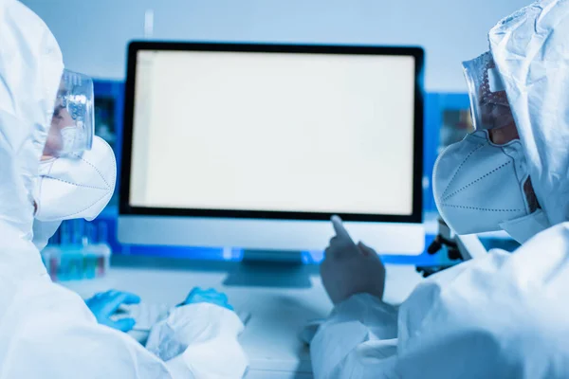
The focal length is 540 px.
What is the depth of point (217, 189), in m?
1.109
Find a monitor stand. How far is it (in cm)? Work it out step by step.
Position in the image: (271, 270)
Edges: (228, 274), (317, 270)
Span in the image = sqrt((317 - 228)^2 + (274 - 270)^2) = 89 px
Actual span: about 20.7 cm
Depth = focal length * actual span / span in the image = 540 * 20.7 / 89 = 125.6 cm
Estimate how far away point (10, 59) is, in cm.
63.9
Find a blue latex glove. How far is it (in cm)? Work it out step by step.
Position in the image: (111, 308)
Edges: (85, 300), (134, 319)
Span in the image = sqrt((134 - 85)^2 + (319 - 300)^2) = 53 px
Actual span: about 8.9 cm
Depth = focal length * actual span / span in the image = 540 * 8.9 / 53 = 90.7 cm
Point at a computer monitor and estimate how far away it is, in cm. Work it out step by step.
Position in the image: (272, 147)
Edges: (124, 144), (420, 147)
Span in the image = sqrt((420 - 124)^2 + (147 - 144)^2) = 296 px
Actual span: about 60.5 cm
Depth = focal length * actual span / span in the image = 540 * 60.5 / 296 = 110.4 cm
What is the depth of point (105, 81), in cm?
142.5
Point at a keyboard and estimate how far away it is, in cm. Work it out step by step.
Position in the image: (154, 315)
Edges: (113, 315), (249, 315)
Span in the image = 249 - 113 = 136 px
Actual span: about 23.6 cm
Depth = focal length * actual span / span in the image = 540 * 23.6 / 136 = 93.7 cm
